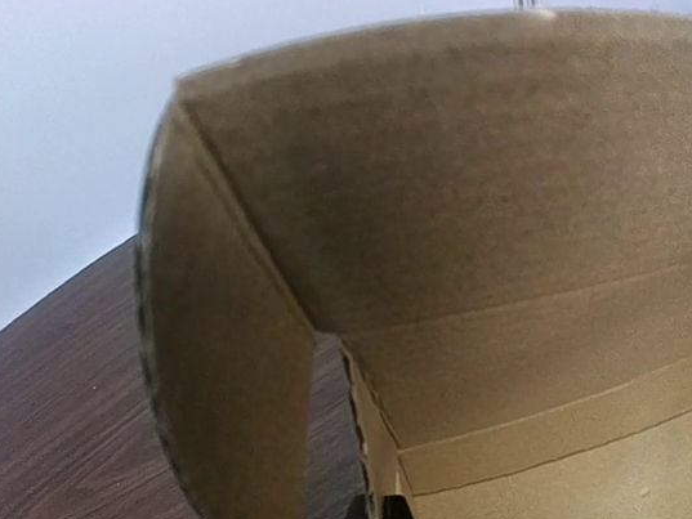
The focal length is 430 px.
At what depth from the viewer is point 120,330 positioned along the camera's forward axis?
0.312 metres

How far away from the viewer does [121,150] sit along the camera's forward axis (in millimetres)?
421

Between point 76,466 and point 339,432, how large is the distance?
0.578 feet

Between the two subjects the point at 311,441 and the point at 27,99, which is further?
the point at 27,99

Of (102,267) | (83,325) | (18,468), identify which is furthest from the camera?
(102,267)

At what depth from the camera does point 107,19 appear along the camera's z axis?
349 mm

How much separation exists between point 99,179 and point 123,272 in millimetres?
123

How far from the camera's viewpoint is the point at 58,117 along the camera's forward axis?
0.366 meters

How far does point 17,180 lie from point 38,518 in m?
0.334

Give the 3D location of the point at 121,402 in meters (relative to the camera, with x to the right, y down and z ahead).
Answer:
(-0.152, 0.093, 0.254)

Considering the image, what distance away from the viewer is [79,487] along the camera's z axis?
0.677 ft

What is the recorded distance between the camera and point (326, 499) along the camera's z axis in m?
0.182

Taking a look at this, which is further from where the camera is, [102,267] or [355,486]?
[102,267]

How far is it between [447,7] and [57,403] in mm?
674

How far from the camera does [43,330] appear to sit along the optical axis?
1.117ft

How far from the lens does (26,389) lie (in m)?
0.283

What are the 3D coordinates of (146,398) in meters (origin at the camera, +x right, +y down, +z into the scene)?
(-0.131, 0.088, 0.252)

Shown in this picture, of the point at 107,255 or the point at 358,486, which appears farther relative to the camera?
the point at 107,255

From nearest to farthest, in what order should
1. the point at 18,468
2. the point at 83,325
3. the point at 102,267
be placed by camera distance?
the point at 18,468 < the point at 83,325 < the point at 102,267

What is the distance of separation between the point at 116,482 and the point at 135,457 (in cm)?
2.0

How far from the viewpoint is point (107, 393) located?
263mm

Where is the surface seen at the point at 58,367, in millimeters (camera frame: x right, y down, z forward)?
(-237, 83, 295)

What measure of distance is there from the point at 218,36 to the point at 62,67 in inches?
6.74
